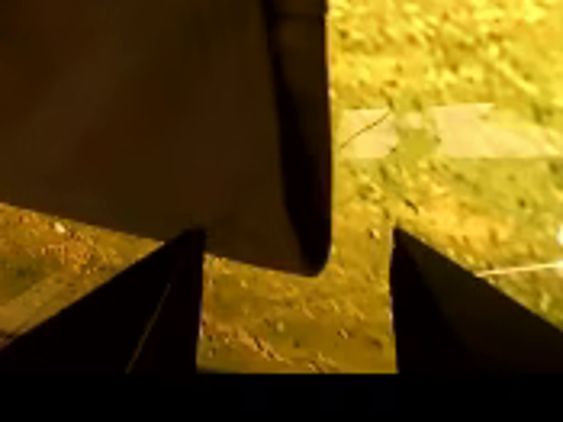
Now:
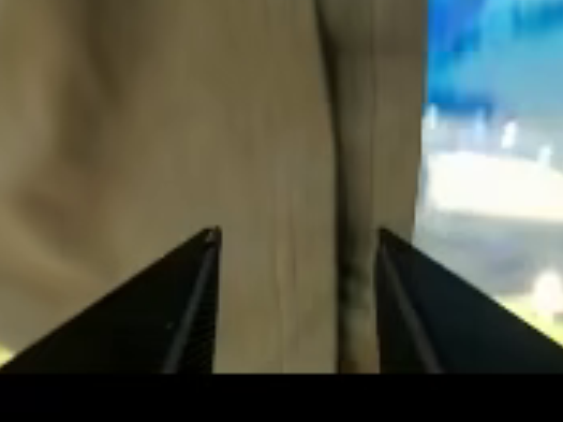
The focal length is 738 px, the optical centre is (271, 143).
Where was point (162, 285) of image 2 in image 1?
on the gripper
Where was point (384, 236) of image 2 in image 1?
on the gripper
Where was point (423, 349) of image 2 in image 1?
on the gripper
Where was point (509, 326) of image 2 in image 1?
on the gripper
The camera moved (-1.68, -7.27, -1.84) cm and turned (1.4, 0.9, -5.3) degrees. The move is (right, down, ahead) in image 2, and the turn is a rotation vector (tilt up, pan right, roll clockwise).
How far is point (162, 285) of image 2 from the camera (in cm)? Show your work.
Same point in image 1: it moves with the camera, so can't triangulate
Depth by eye ≈ 13.0 cm
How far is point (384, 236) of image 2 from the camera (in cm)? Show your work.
Same point in image 1: it moves with the camera, so can't triangulate
Depth by eye ≈ 16.2 cm
